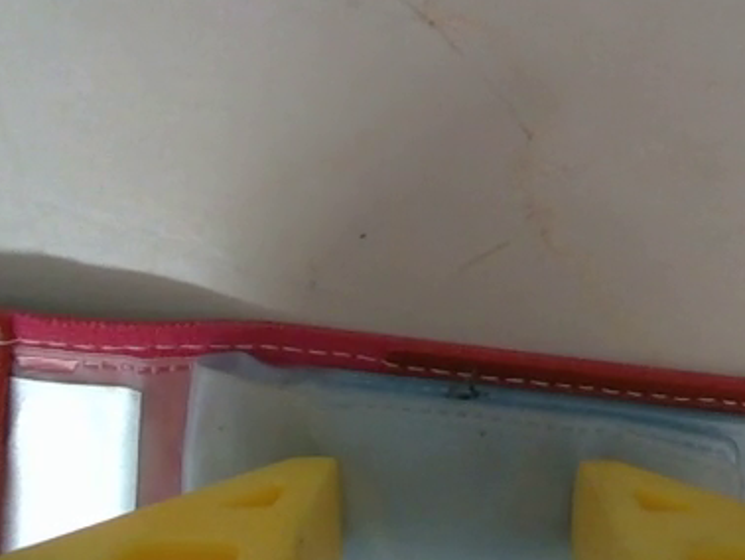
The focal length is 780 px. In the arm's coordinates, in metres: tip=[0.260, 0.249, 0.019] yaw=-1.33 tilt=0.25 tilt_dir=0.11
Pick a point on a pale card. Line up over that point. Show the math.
Pale card: at (474, 407)
Spot straight below the gripper: (460, 495)
Gap right in the image ≈ 0.002 m
Gap up in the image ≈ 0.011 m
Image right, in the arm's axes = (cos(yaw), sin(yaw)) = (cos(-1.33), sin(-1.33)) = (0.238, -0.971)
Image up, in the arm's axes = (-sin(yaw), cos(yaw)) = (0.971, 0.238)
Move = gap right × image right + gap up × image up = 0.002 × (0.238, -0.971) + 0.011 × (0.971, 0.238) = (0.011, 0.001) m
New position = tip + move = (0.260, 0.249) + (0.011, 0.001) = (0.271, 0.250) m
Distance to move = √(0.011² + 0.001²) = 0.011 m
Lined up already (within 0.02 m)? 0.011 < 0.02, so yes
